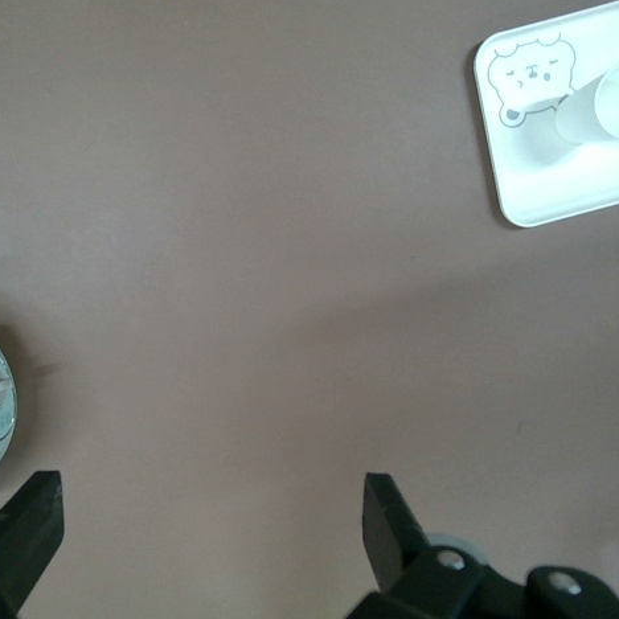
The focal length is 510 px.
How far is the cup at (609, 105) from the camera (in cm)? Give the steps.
Actual size ≈ 6.9 cm
Edge pixels: (607, 72), (613, 139)
Size in pixels = sqrt((613 - 607)^2 + (139 - 72)^2) = 67 px
Distance from the camera = focal length * actual size / size in pixels = 510 * 6.9 / 67 = 52.5 cm
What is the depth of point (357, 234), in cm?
60.5
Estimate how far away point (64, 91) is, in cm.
57.6
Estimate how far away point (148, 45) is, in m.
0.571
